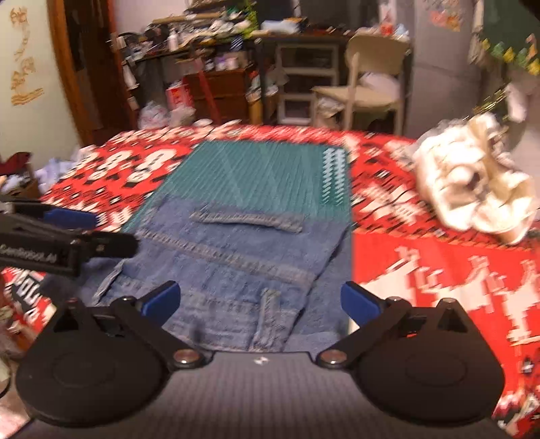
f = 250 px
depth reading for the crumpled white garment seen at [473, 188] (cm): 24.6
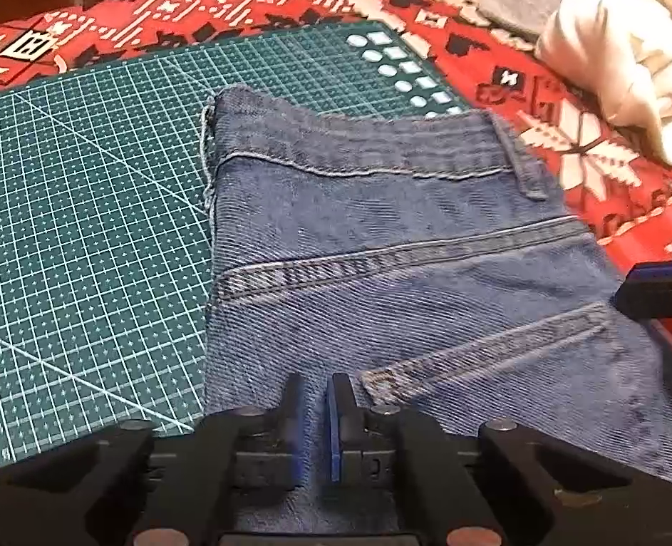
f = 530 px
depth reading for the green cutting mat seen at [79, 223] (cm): 21.5
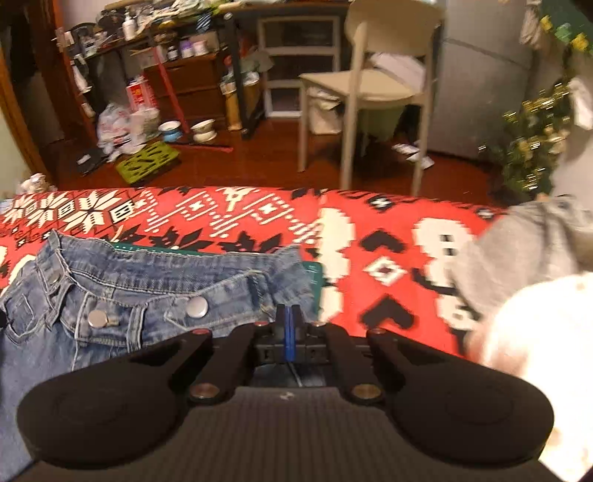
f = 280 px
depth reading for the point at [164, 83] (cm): 131.9
